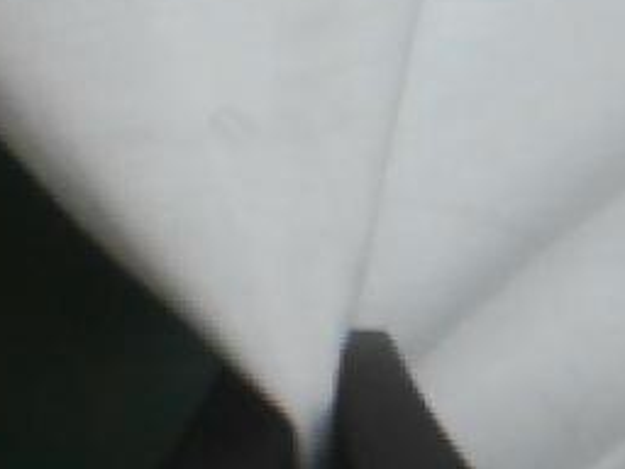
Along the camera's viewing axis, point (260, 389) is 10.3 centimetres out.
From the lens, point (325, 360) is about 11.0 centimetres away.
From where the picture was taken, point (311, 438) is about 10.5 centimetres away.
